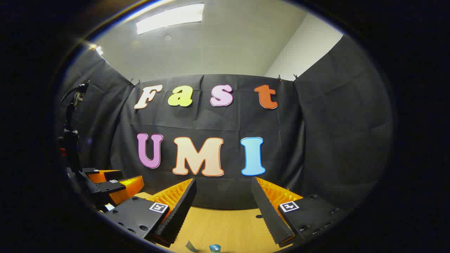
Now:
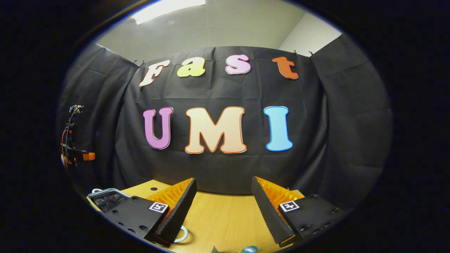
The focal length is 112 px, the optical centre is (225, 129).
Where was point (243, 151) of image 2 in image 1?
[220, 175]
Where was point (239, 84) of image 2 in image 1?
[220, 116]
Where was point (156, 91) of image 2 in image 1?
[149, 116]
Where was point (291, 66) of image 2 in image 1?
[271, 94]
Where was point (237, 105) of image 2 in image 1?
[217, 136]
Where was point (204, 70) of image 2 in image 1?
[191, 101]
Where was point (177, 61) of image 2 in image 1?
[169, 88]
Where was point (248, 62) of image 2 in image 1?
[231, 93]
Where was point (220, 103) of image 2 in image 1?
[203, 133]
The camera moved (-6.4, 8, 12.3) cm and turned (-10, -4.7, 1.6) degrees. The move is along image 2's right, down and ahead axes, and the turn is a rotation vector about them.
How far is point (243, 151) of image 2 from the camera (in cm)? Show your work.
In image 1: (220, 175)
Lens distortion: too large to triangulate
Estimated depth ≈ 60.5 cm
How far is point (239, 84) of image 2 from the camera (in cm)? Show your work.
In image 1: (220, 116)
Lens distortion: too large to triangulate
Estimated depth ≈ 68.4 cm
